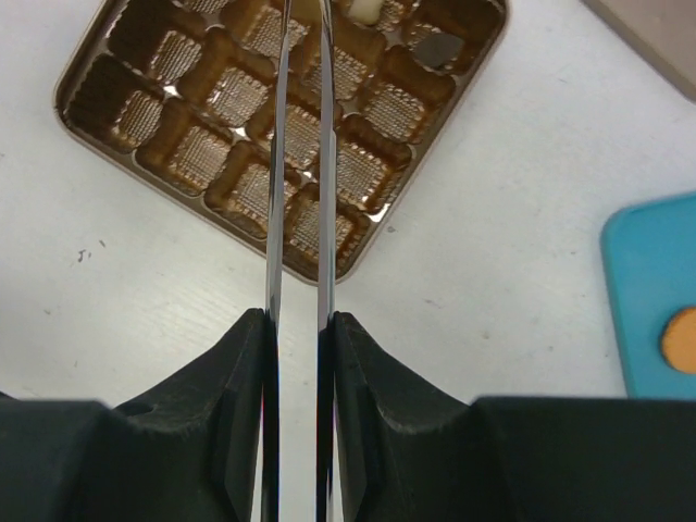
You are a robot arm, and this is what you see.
The difference in camera distance, the spot at (368,303) minus the spot at (106,65), is 6.5 cm.
Along the camera's viewing axis, the spot at (411,47) is 27.1 cm out.
From the lens, the spot at (651,425) is about 3.4 cm away.
The spot at (256,76) has a depth from the camera of 28.2 cm.
The range from the camera to the spot at (635,282) is 32.1 cm.
